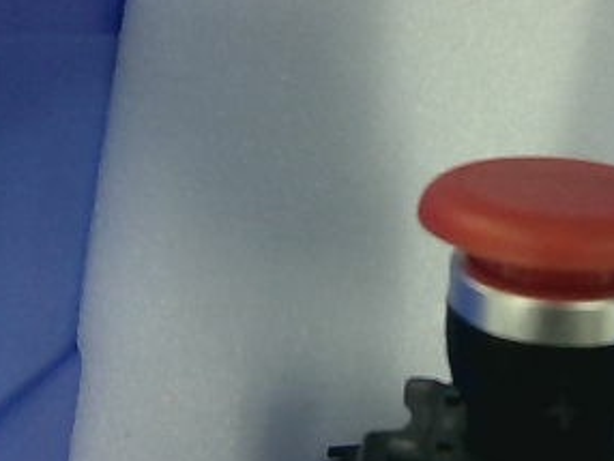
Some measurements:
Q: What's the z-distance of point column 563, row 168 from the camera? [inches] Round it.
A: 7 inches.
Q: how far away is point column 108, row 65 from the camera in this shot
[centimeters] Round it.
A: 24 centimeters.
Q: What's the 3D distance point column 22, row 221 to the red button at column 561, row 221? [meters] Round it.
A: 0.12 meters.
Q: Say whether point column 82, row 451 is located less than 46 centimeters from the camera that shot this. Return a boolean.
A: True
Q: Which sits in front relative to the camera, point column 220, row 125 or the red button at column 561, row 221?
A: The red button at column 561, row 221.
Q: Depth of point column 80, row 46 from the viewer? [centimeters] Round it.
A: 22 centimeters.
